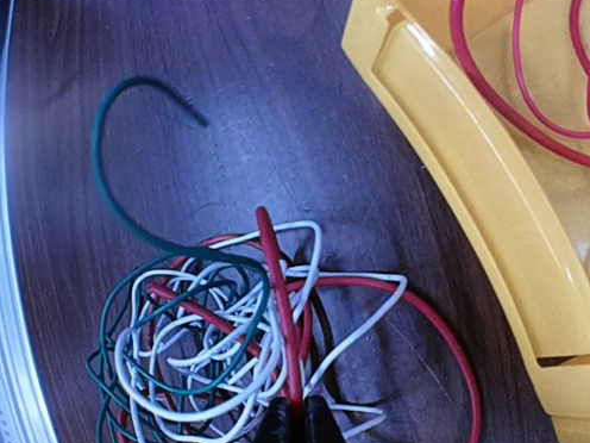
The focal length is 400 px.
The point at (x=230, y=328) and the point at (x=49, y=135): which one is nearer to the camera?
The point at (x=230, y=328)

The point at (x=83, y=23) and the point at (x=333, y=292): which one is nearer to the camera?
The point at (x=333, y=292)

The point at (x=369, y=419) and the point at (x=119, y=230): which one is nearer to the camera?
The point at (x=369, y=419)

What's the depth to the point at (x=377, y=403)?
0.14 m

